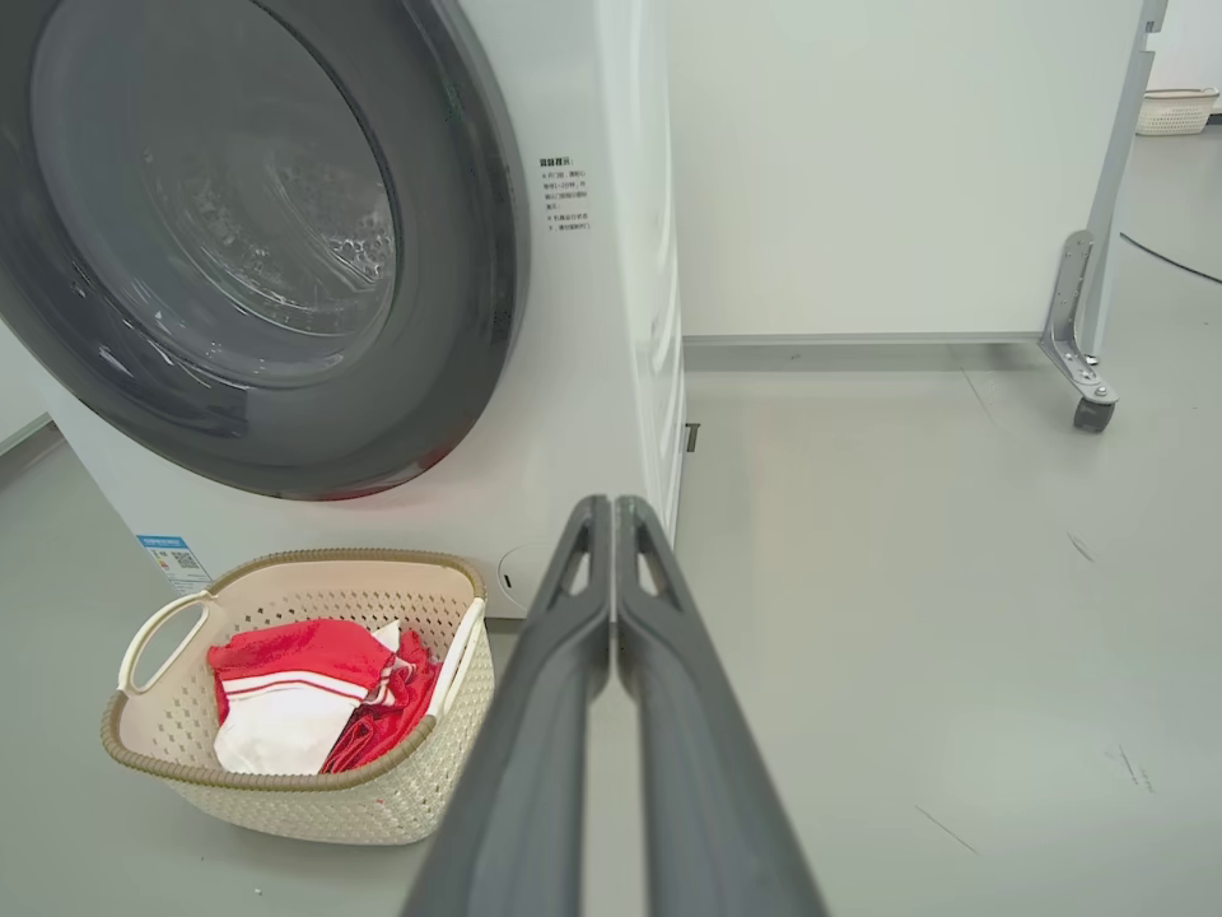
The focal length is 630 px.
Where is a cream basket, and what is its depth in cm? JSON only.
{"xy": [376, 804], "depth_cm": 45.4}
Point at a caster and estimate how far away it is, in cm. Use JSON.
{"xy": [1094, 412], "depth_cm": 83.2}
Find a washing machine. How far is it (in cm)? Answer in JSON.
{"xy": [302, 208], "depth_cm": 46.7}
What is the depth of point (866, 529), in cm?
75.7
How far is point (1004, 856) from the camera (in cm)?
45.0
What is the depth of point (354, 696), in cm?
53.0
